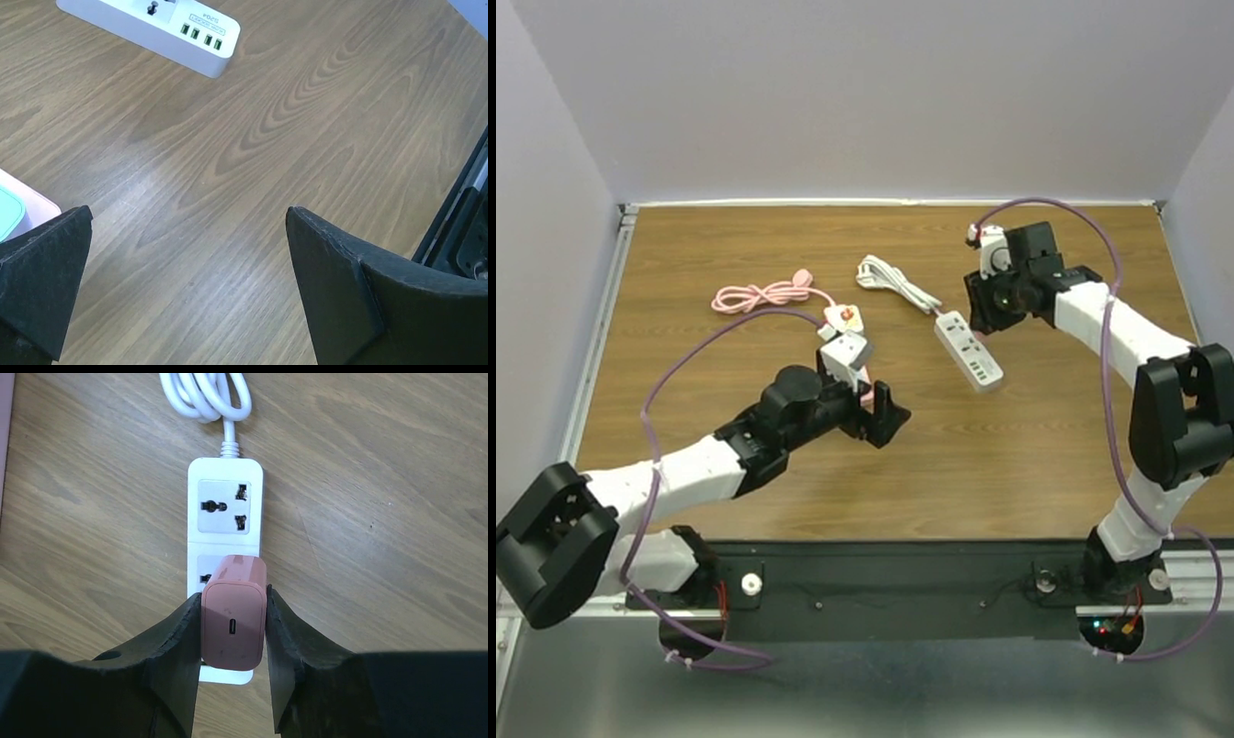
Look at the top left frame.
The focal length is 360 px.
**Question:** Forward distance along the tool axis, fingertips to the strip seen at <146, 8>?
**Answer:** It's 21.6 cm.

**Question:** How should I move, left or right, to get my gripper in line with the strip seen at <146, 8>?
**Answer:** Hmm, left.

